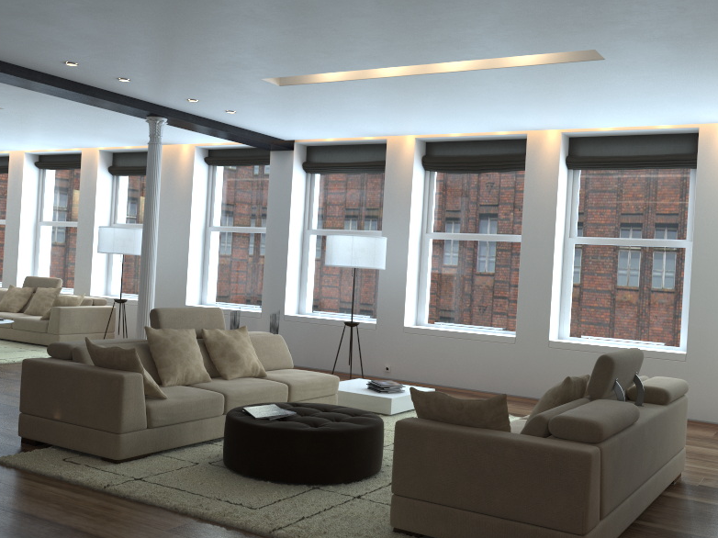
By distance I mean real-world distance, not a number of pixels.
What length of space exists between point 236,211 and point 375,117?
3804 mm

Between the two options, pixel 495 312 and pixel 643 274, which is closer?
pixel 643 274

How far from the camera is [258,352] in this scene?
722cm

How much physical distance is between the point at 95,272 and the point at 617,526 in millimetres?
10592

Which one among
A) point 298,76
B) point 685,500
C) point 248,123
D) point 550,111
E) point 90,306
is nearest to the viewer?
point 685,500

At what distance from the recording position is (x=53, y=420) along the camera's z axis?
5.48 meters

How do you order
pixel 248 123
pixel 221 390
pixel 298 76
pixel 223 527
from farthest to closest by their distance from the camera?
pixel 248 123 → pixel 298 76 → pixel 221 390 → pixel 223 527

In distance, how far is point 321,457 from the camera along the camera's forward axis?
4.91 metres

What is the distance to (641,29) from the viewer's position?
5.25 meters

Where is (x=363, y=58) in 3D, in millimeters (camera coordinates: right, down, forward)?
(33, -1653, 6388)

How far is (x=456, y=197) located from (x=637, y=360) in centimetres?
531

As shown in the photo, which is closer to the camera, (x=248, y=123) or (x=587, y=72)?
(x=587, y=72)

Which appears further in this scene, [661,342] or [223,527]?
[661,342]

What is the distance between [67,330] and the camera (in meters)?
11.3

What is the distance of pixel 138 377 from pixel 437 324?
5452 millimetres

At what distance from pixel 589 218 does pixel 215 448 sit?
17.6 ft

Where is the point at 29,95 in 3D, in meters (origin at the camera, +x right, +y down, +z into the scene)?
(-3.51, -1.86, 8.74)

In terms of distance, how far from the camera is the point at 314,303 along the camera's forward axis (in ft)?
36.5

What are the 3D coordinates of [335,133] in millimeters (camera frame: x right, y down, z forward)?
(-287, -1668, 10030)

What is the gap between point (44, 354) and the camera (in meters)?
10.4

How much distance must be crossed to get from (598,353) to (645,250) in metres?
1.24

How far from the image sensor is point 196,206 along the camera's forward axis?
39.4 feet

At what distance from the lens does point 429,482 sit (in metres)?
4.01
